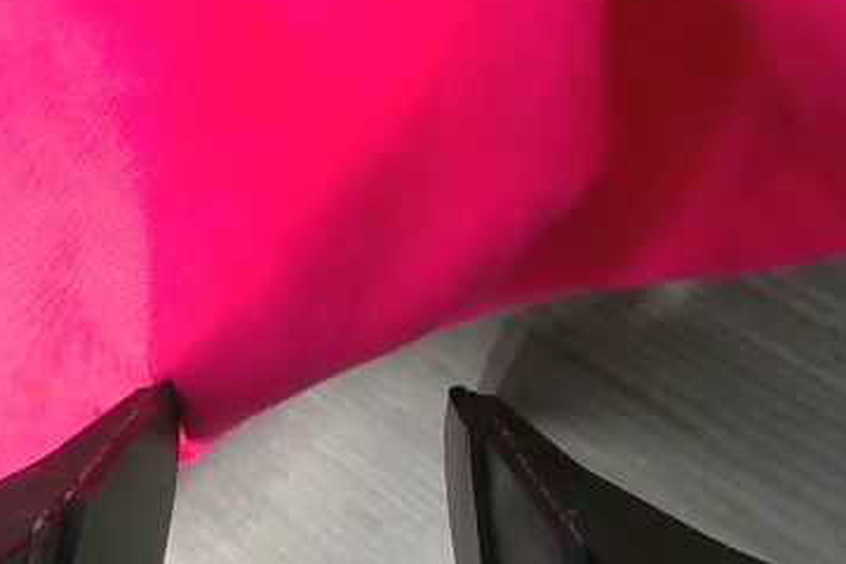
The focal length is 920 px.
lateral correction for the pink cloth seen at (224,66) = Left
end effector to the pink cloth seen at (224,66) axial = 0.8 inches
